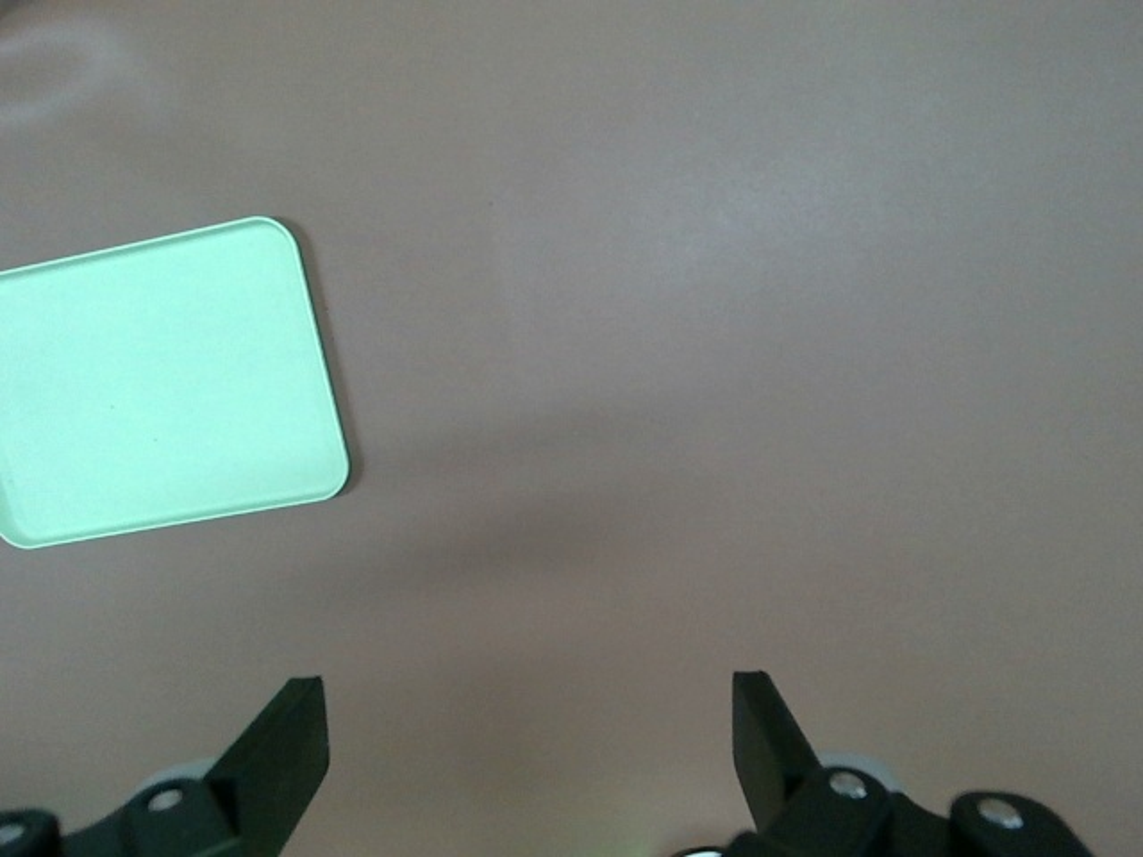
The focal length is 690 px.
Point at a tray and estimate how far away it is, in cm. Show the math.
Position in the image: (168, 397)
Endpoints: (132, 244), (178, 521)
Apparent size = √((178 − 132)² + (521 − 244)²) = 281 px
True size ≈ 26.7 cm
Depth = focal length × true size ÷ apparent size = 690 × 26.7 ÷ 281 = 65.6 cm
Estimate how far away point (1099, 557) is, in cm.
61.0
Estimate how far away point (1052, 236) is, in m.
0.567
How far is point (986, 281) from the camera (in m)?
0.578
